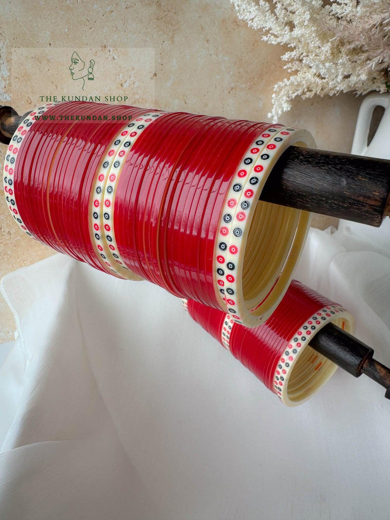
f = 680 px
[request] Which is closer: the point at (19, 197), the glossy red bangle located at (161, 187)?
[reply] the glossy red bangle located at (161, 187)
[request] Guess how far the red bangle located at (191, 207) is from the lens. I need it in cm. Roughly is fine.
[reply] around 25 cm
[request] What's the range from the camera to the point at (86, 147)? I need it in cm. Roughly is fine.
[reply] around 28 cm
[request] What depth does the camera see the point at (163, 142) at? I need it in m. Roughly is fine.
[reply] around 0.26 m
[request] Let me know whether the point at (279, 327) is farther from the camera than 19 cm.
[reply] yep
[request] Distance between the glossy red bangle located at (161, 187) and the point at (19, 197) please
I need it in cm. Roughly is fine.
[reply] around 8 cm
